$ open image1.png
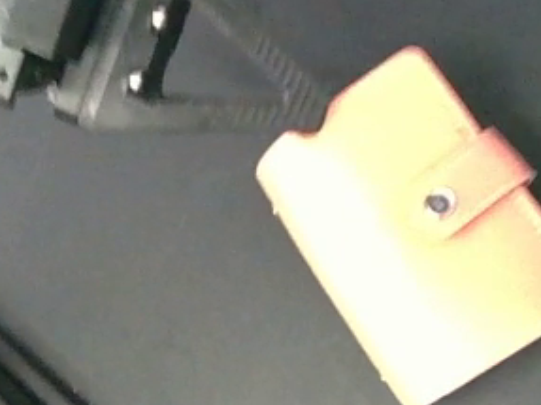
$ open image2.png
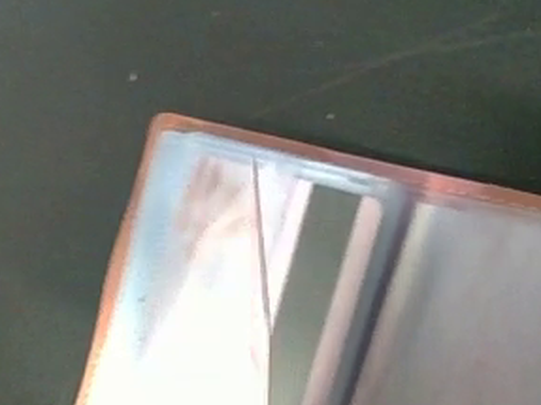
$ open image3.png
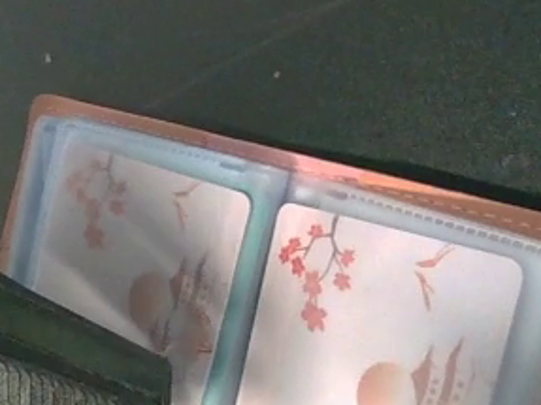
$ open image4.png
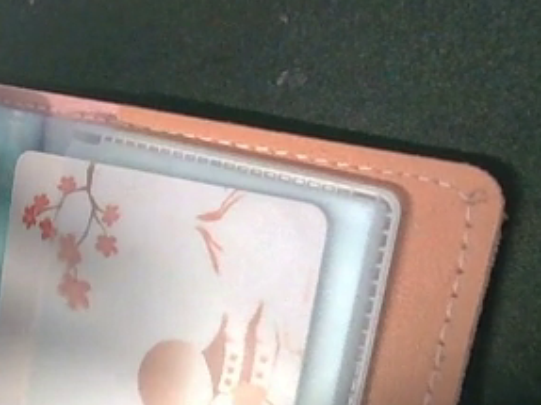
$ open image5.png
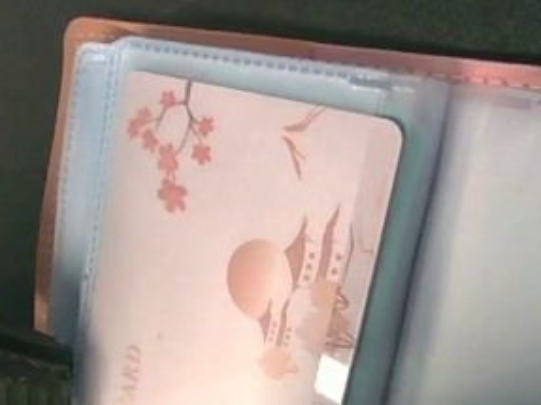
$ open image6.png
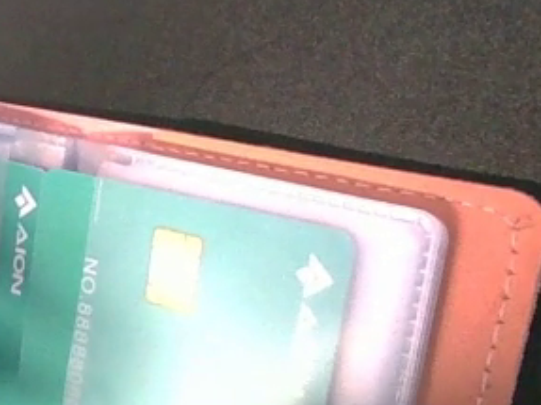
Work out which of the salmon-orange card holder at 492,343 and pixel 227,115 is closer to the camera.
salmon-orange card holder at 492,343

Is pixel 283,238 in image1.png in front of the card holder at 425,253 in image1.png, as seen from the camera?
No

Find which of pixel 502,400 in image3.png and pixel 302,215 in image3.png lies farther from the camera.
pixel 302,215 in image3.png

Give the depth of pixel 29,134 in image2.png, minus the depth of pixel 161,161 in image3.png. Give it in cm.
10.4

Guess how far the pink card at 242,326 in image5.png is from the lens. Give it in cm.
11.9

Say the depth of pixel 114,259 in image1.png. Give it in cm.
36.9

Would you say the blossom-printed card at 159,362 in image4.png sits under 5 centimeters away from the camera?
No

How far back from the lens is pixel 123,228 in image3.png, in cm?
16.2

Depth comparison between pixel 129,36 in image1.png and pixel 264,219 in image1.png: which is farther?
pixel 264,219 in image1.png

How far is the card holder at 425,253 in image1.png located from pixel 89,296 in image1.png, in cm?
19.5

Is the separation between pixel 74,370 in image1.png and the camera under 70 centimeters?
Yes

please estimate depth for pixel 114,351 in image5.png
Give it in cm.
13.5

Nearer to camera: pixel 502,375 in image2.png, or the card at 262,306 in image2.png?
pixel 502,375 in image2.png

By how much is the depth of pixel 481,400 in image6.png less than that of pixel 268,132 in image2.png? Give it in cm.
10.6

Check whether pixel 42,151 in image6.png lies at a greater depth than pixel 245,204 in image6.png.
Yes

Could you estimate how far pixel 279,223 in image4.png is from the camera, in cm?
9.6

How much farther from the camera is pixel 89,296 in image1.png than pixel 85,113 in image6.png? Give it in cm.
24.5

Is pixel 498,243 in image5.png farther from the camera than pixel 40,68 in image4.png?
No

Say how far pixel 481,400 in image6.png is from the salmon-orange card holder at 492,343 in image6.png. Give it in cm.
0.7

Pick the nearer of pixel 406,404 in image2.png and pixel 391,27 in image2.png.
pixel 406,404 in image2.png

